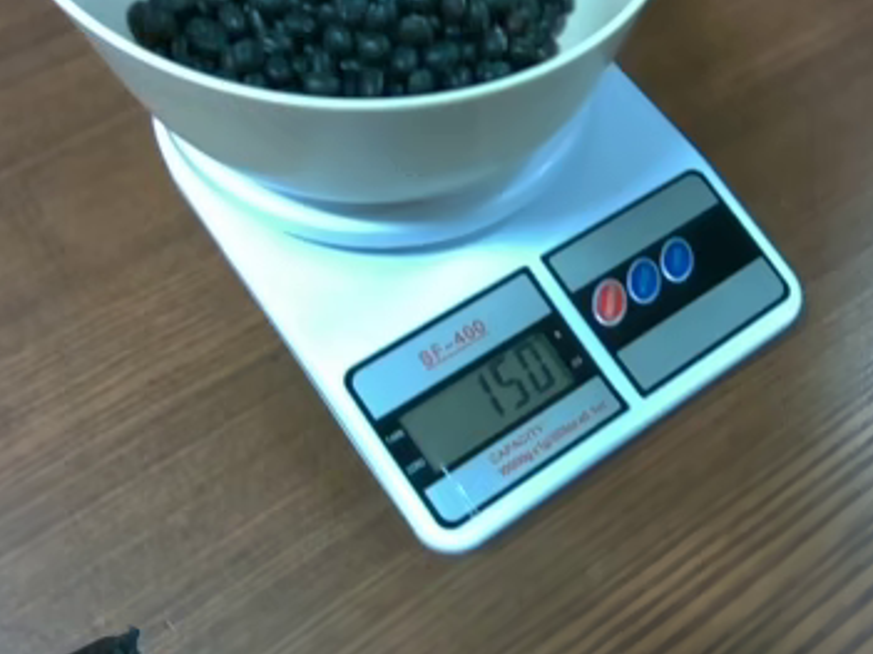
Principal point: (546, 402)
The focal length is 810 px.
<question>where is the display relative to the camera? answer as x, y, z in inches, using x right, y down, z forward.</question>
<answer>(-0.5, -0.2, 9.5)</answer>
